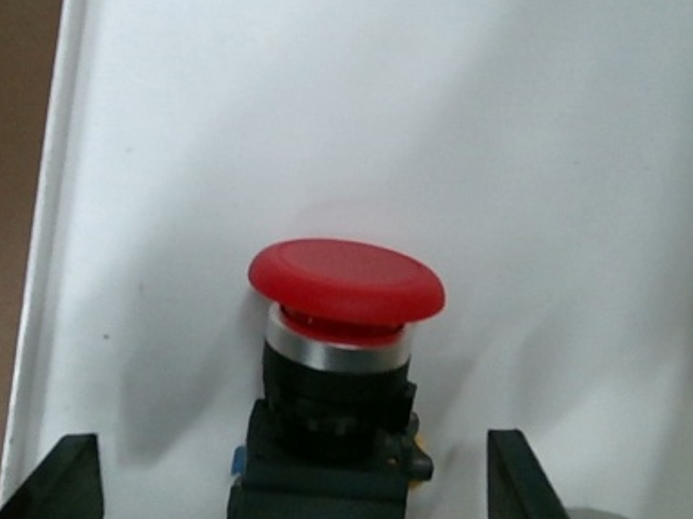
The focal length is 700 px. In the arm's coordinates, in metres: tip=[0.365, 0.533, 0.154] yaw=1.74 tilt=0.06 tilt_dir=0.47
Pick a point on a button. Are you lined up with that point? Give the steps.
Button: pixel (320, 456)
Spot straight below the gripper: (293, 449)
Offset right in the picture ≈ 0.006 m
Offset up in the picture ≈ 0.014 m
Picture right, in the arm's axes = (cos(yaw), sin(yaw)) = (cos(1.74), sin(1.74)) = (-0.168, 0.986)
Picture up, in the arm's axes = (-sin(yaw), cos(yaw)) = (-0.986, -0.168)
Move = offset right × picture right + offset up × picture up = 0.006 × (-0.168, 0.986) + 0.014 × (-0.986, -0.168) = (-0.015, 0.004) m
New position = tip + move = (0.365, 0.533) + (-0.015, 0.004) = (0.350, 0.537) m
Distance to move = √((-0.015)² + 0.004²) = 0.016 m
Lined up (within 0.02 m)? 0.016 < 0.02, so yes
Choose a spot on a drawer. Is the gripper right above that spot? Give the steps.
Drawer: pixel (517, 29)
Spot straight below the gripper: (293, 449)
Offset right in the picture ≈ 0.050 m
Offset up in the picture ≈ 0.095 m
Picture right, in the arm's axes = (cos(yaw), sin(yaw)) = (cos(1.74), sin(1.74)) = (-0.168, 0.986)
Picture up, in the arm's axes = (-sin(yaw), cos(yaw)) = (-0.986, -0.168)
Move = offset right × picture right + offset up × picture up = 0.050 × (-0.168, 0.986) + 0.095 × (-0.986, -0.168) = (-0.102, 0.033) m
New position = tip + move = (0.365, 0.533) + (-0.102, 0.033) = (0.263, 0.566) m
Distance to move = √((-0.102)² + 0.033²) = 0.107 m
Lined up (within 0.02 m)? 0.107 ≥ 0.02, so no
